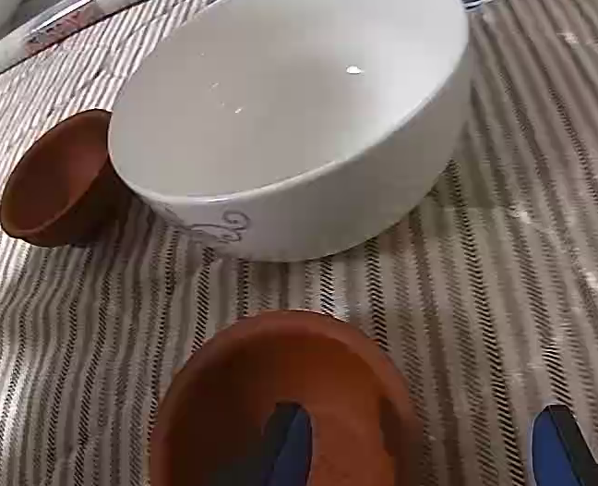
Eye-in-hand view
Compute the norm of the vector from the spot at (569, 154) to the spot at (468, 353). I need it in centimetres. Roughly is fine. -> 9 cm
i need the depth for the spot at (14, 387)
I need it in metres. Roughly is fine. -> 0.22 m
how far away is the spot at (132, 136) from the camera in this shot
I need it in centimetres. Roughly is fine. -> 19 cm
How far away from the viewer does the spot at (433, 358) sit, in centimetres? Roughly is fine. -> 16 cm
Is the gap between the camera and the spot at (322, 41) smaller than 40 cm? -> Yes
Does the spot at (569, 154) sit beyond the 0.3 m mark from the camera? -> No
